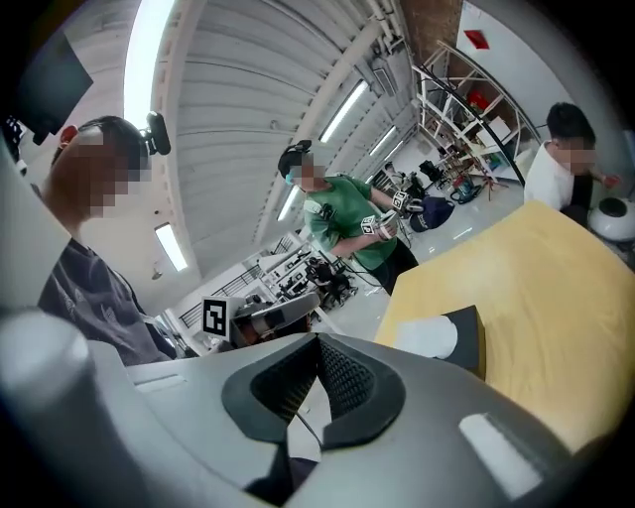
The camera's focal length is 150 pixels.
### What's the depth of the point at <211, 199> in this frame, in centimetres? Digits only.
205.3

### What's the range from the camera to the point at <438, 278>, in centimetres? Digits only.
41.4

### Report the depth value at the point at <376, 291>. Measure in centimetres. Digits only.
248.2

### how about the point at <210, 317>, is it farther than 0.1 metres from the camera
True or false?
True

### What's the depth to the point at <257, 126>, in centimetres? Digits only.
156.4

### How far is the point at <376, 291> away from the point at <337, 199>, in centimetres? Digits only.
209.5

